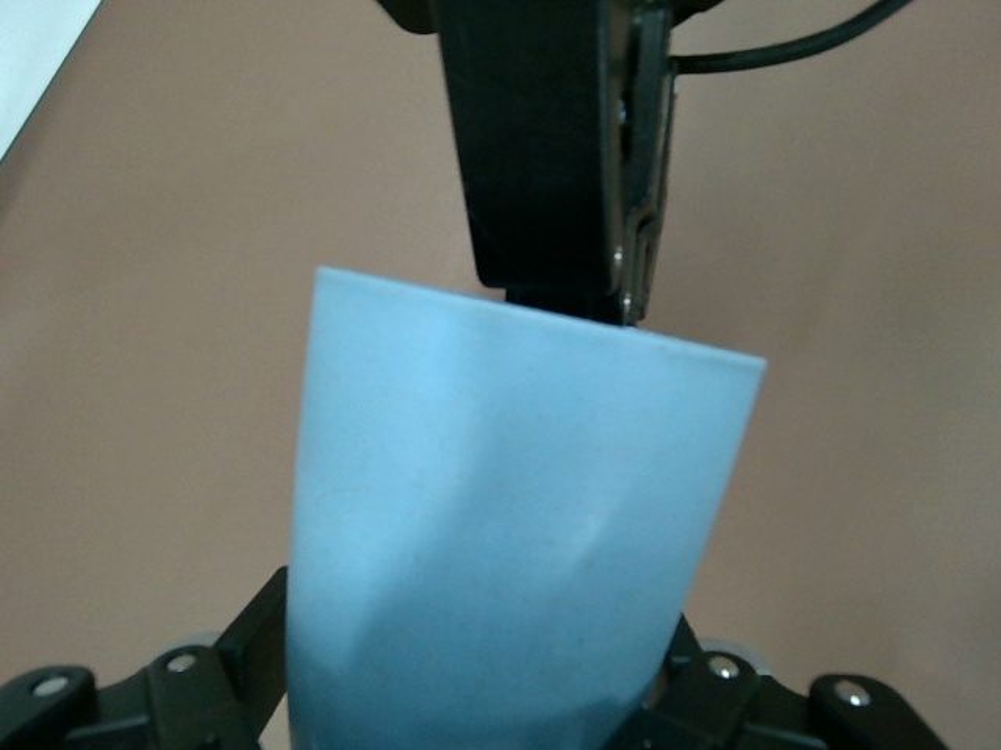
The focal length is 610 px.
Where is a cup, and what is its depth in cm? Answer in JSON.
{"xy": [512, 469], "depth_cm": 8.2}
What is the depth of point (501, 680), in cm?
9.2
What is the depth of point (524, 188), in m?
0.104
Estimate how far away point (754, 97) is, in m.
0.530
